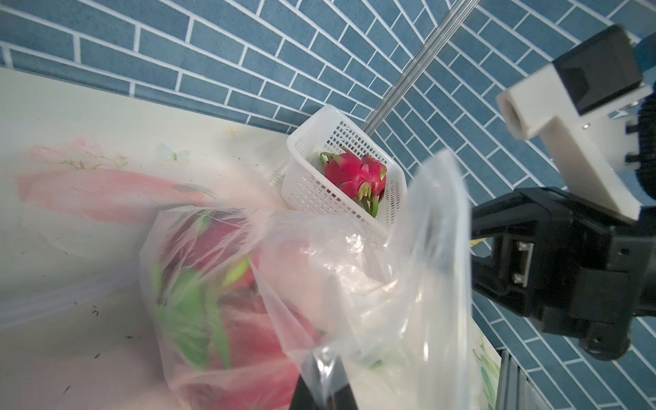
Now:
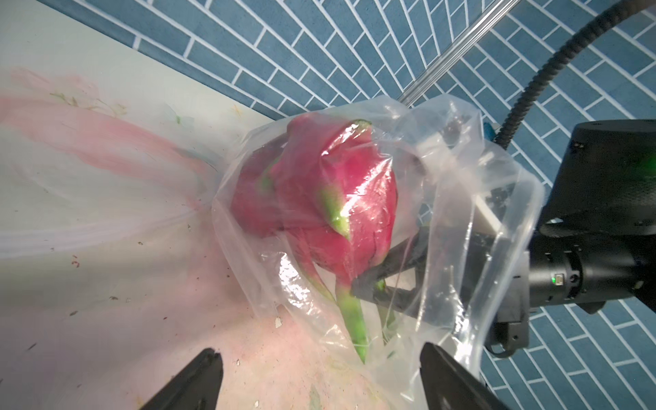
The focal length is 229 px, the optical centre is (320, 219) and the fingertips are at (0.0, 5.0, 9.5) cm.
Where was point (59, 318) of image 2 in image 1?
[86, 361]
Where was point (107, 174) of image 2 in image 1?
[115, 226]
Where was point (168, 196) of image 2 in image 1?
[171, 234]
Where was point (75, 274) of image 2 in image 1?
[96, 320]
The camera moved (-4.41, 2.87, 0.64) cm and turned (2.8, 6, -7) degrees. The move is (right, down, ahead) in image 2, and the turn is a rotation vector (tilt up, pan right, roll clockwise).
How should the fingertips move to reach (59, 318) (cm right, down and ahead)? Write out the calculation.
Same point in image 1: (86, 361)
Lens distortion: small
Corrected for the turn = (86, 361) rotated by (-2.8, -6, 7) degrees = (2, 361)
Parallax in x = 2 - 59 = -57 px
Pixels from centre = 2 - 320 = -318 px
Depth = (focal length * move right - pixels from centre * move ahead) / parallax = (229 * (-4.41) - (-318) * 0.64) / (-57) = (-1009.89 - (-203.52)) / (-57) = -806.37 / (-57) = 14.1 cm
Right of the camera ~ -16.2 cm
Down from the camera ~ 5.6 cm
Offset = (right, down, depth) - fingertips = (-16.2, 5.6, 14.1) - (0.0, 5.0, 9.5) = (-16.2, 0.6, 4.6) cm
Between the fingers? no
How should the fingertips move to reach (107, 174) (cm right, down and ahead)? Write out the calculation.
Same point in image 1: (115, 226)
Lens distortion: small
Corrected for the turn = (115, 226) rotated by (-2.8, -6, 7) degrees = (67, 209)
Parallax in x = 67 - 107 = -40 px
Pixels from centre = 67 - 320 = -253 px
Depth = (focal length * move right - pixels from centre * move ahead) / parallax = (229 * (-4.41) - (-253) * 0.64) / (-40) = (-1009.89 - (-161.92)) / (-40) = -847.97 / (-40) = 21.2 cm
Right of the camera ~ -19.7 cm
Down from the camera ~ -3.9 cm
Offset = (right, down, depth) - fingertips = (-19.7, -3.9, 21.2) - (0.0, 5.0, 9.5) = (-19.7, -8.9, 11.7) cm
Between the fingers? no
